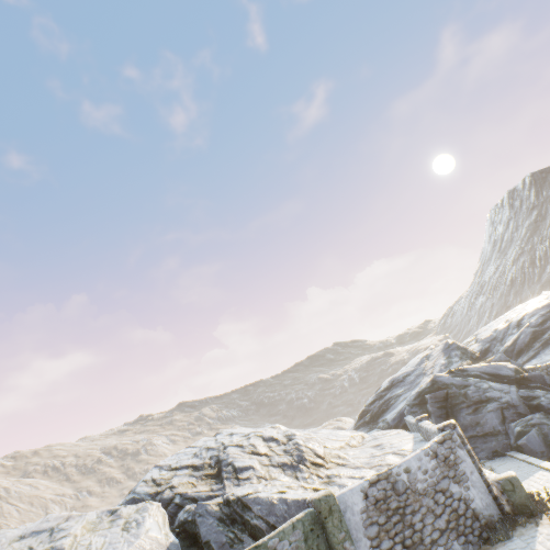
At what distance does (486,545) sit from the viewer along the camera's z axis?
451 inches

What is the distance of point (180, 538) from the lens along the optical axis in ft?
42.6

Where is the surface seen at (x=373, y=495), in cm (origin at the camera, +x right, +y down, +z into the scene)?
(297, 667, 1111)

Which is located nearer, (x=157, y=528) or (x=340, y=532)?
(x=340, y=532)

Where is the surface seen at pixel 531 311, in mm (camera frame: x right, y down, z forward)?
(22364, 3114, 31396)

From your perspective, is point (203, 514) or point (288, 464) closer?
point (203, 514)

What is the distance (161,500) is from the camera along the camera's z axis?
15.7 meters

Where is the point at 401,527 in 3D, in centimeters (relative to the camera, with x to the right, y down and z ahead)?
(372, 746, 1093)

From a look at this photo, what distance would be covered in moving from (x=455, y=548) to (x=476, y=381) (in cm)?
1312

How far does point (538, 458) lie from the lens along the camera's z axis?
1761 cm

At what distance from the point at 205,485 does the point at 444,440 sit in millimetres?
10698

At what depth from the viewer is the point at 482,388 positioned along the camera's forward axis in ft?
70.6

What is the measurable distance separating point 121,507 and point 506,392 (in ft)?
66.3

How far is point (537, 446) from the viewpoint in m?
17.8

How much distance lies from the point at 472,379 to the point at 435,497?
12.9 metres

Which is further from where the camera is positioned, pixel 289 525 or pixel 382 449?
pixel 382 449

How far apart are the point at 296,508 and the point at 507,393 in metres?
15.0

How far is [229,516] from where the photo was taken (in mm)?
12404

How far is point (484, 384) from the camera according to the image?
21.7 m

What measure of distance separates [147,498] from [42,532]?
4.12 meters

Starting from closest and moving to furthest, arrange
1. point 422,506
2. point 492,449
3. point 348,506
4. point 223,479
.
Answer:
point 348,506 → point 422,506 → point 223,479 → point 492,449

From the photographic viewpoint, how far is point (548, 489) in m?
12.9

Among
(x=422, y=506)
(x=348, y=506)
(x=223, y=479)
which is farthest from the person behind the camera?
(x=223, y=479)
